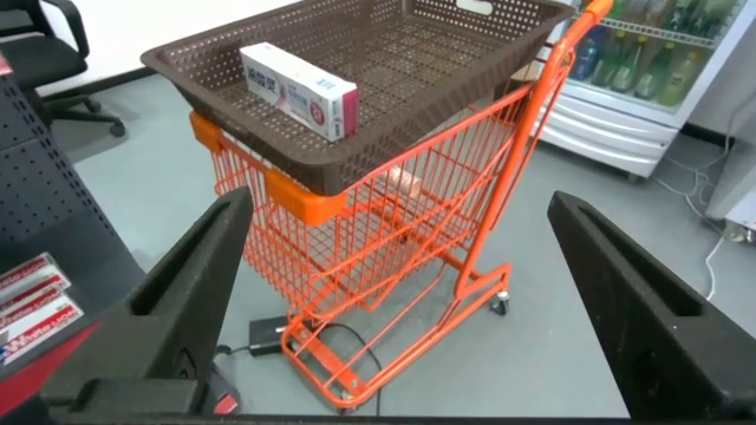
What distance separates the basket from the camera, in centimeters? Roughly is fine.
40cm.

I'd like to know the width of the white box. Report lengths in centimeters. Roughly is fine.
7cm.

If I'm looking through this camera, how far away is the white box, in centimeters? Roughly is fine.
43cm.

